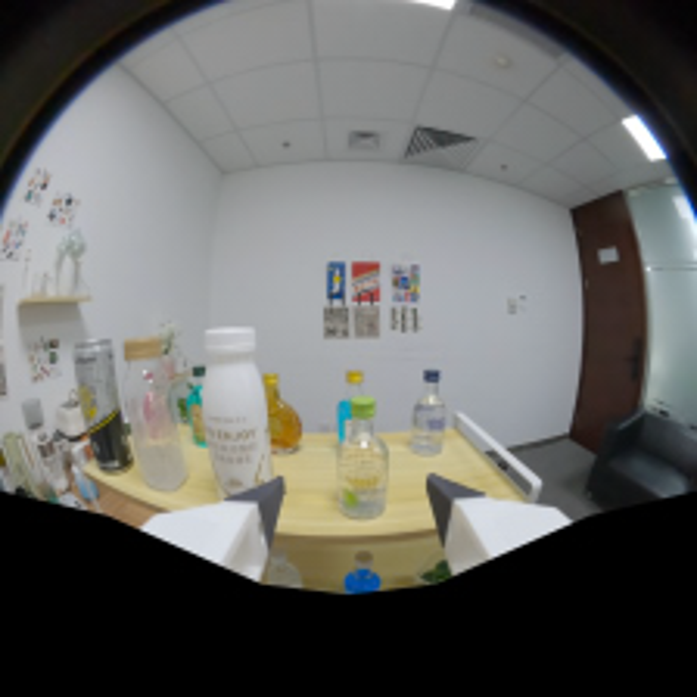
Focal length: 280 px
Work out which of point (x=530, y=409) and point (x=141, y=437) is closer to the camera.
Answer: point (x=141, y=437)
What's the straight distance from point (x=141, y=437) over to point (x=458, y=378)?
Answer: 215 cm
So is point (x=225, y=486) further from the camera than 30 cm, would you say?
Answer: no
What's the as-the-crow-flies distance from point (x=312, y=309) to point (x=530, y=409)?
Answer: 215 cm
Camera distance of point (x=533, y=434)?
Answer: 213 cm
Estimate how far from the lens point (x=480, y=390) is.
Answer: 206 cm
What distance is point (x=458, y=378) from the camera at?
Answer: 204 cm
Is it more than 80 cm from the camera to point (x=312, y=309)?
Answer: yes
